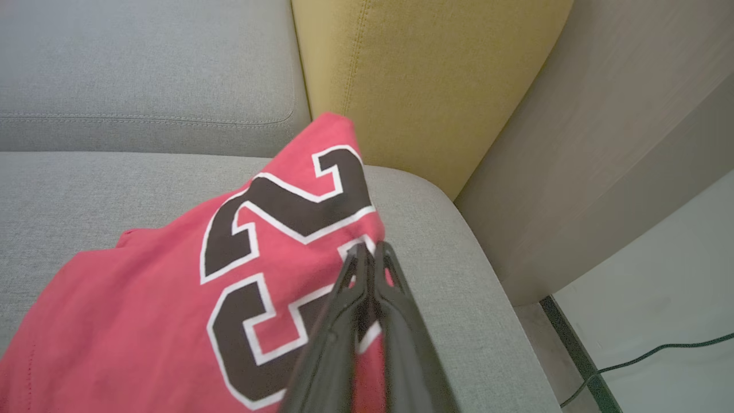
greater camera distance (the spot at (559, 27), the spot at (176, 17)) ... the spot at (176, 17)
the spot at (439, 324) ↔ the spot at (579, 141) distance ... 33.5 centimetres
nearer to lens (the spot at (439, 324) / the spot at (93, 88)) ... the spot at (439, 324)
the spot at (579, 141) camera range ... 38.1 centimetres
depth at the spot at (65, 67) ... 38.6 centimetres
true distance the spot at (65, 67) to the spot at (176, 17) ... 26.9 centimetres
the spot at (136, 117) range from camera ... 38.0 centimetres
